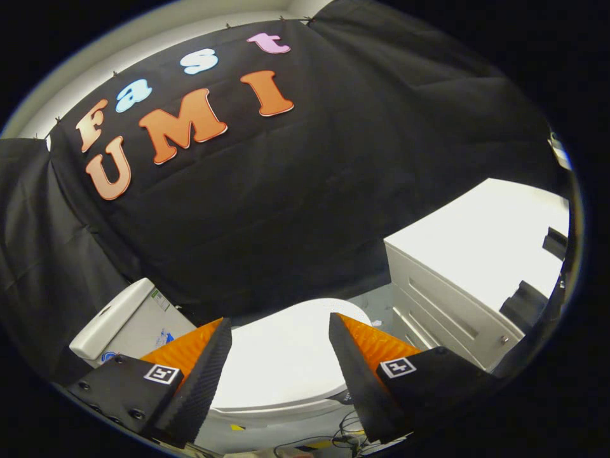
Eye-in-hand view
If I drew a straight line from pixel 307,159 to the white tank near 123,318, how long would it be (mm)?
About 965 mm.
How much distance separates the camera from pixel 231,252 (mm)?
Roughly 995 mm.
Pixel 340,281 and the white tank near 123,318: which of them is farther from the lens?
Pixel 340,281 is more distant.
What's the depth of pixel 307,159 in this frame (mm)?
It's about 917 mm away.
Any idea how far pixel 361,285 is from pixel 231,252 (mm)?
I get 781 mm.
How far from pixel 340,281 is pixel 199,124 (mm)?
I get 1211 mm.
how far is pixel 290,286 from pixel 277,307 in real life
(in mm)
Roughly 203 mm.
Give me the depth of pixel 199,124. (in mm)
Estimated at 770 mm.
